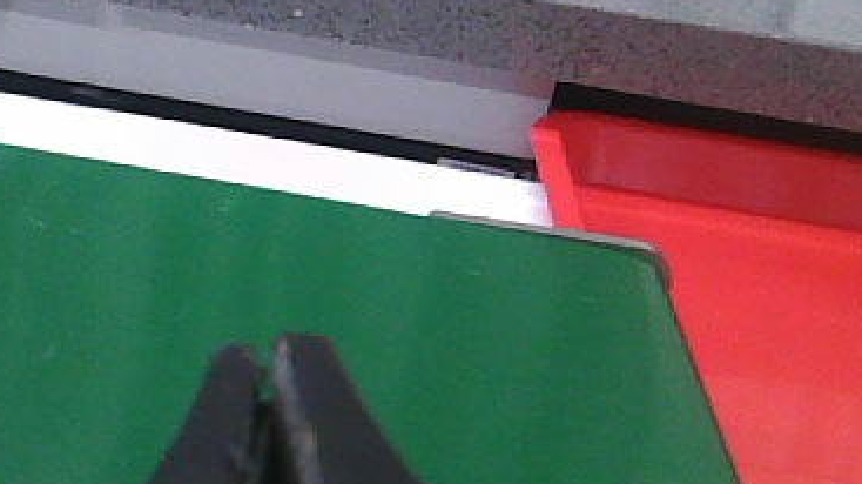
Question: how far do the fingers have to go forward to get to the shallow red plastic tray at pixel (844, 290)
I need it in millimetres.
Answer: approx. 334 mm

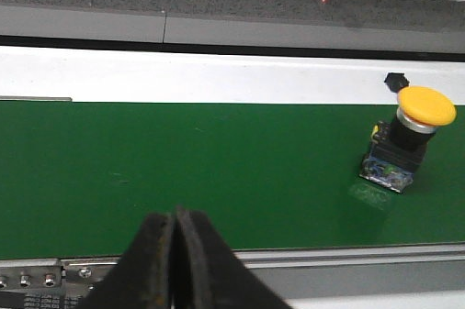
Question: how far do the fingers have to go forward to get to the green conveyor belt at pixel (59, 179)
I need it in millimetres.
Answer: approx. 200 mm

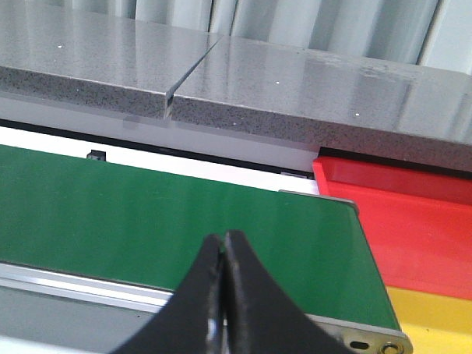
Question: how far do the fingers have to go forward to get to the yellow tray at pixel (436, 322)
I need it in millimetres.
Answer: approx. 154 mm

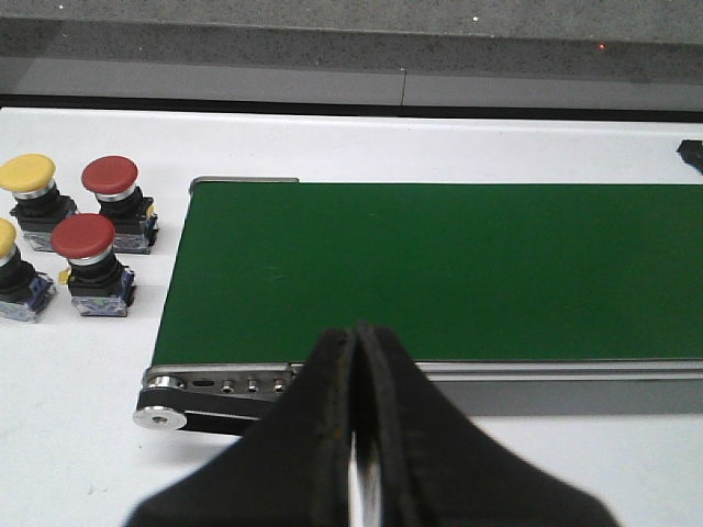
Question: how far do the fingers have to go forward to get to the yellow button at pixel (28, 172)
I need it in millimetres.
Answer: approx. 285 mm

